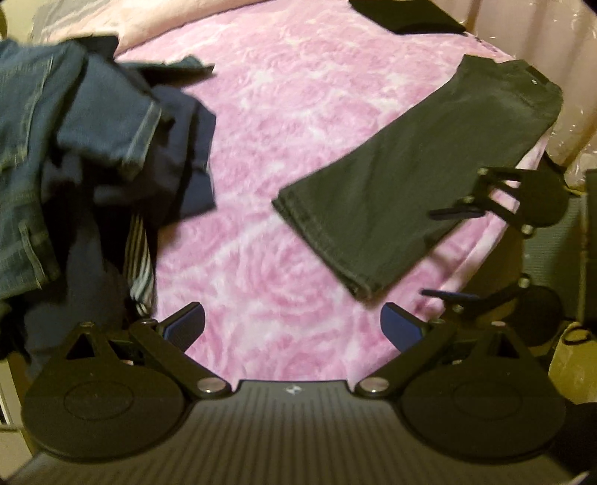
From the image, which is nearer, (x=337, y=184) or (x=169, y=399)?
(x=169, y=399)

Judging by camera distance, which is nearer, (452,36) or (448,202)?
(448,202)

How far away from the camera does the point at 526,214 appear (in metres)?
0.193

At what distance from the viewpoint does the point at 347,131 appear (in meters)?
0.385

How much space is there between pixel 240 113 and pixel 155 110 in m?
0.154

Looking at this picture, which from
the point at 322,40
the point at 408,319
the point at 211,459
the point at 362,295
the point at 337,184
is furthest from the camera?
the point at 322,40

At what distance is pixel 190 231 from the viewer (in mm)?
311

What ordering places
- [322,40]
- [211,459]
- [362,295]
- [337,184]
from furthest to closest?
[322,40] > [337,184] > [362,295] > [211,459]

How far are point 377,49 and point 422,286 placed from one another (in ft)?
1.903

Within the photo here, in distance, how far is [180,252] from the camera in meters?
0.297

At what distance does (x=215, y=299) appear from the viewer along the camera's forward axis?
267 mm

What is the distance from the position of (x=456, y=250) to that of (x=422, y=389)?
10.72 inches

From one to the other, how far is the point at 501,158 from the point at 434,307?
0.288 meters

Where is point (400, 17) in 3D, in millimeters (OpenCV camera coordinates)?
(311, -668, 580)

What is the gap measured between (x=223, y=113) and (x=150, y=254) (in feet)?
0.864

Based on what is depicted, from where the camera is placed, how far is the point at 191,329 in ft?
0.399

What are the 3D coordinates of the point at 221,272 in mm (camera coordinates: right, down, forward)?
(-78, 34, 281)

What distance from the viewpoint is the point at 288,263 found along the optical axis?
283mm

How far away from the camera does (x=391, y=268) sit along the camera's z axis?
26.7 centimetres

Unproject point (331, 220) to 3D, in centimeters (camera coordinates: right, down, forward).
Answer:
(3.9, -2.2, 30.2)

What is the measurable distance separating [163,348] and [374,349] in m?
0.209

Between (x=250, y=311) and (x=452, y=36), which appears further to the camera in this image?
(x=452, y=36)

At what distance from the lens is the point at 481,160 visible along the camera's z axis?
0.338m
